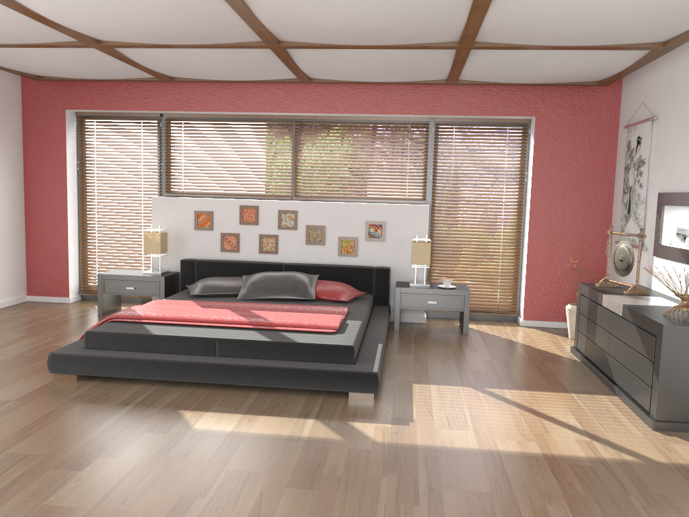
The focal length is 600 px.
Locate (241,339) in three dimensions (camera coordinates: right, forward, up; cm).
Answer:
(-68, 395, -54)

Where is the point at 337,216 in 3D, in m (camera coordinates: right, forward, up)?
(-0.07, 6.10, 0.43)

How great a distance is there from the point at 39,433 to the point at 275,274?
271cm

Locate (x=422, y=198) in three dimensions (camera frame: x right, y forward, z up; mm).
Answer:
(817, 6270, 633)

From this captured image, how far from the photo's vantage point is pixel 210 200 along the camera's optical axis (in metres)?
6.22

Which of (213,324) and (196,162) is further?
(196,162)

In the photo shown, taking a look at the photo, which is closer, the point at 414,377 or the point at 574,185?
the point at 414,377

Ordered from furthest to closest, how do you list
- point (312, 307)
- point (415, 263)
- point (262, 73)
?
point (415, 263)
point (262, 73)
point (312, 307)

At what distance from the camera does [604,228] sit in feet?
19.4

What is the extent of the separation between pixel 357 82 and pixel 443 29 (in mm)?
1999

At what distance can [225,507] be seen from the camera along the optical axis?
2433mm

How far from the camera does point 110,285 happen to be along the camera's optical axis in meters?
5.97

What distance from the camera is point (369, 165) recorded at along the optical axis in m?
6.35

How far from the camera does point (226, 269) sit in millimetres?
6084

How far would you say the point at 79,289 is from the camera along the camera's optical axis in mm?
6805

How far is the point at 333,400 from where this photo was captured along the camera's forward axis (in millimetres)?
3725

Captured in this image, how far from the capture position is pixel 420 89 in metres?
5.98

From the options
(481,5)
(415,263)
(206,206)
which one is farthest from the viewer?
(206,206)

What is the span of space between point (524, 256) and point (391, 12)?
3.44 meters

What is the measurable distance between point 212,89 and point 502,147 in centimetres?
307

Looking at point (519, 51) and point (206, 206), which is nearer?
point (519, 51)

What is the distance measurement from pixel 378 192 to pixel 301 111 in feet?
3.82

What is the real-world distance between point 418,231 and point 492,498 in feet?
12.1
